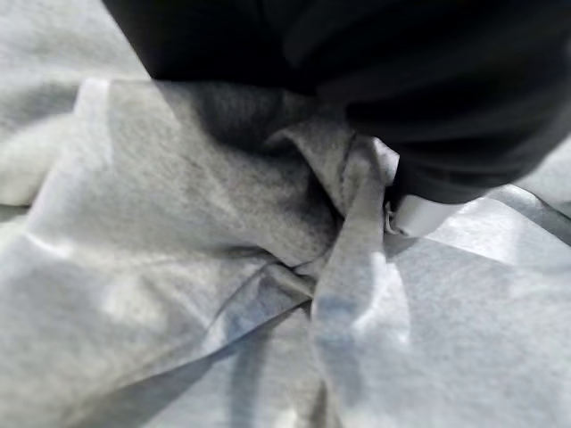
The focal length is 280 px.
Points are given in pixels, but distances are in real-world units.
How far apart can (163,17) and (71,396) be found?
103 millimetres

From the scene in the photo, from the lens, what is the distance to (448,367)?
10.6 centimetres

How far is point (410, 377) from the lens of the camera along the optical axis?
0.328 ft

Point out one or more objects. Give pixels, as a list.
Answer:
- dark cover (402,90)

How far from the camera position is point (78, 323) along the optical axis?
8.8 centimetres

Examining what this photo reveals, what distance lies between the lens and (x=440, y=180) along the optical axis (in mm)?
75

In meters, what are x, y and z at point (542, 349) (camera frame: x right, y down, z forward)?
(0.104, 0.050, 0.116)

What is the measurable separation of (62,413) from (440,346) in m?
0.13

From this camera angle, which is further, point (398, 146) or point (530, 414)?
point (530, 414)

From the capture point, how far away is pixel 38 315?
3.38 inches

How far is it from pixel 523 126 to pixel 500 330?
0.337 feet

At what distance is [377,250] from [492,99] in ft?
0.18

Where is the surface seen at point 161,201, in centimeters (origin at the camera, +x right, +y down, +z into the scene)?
(-4.2, -0.9, 9.0)

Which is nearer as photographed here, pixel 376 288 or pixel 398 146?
pixel 398 146

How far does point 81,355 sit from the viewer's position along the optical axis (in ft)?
0.27

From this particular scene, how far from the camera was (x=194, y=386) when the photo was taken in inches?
3.59

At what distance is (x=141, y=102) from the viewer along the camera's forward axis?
8.1cm
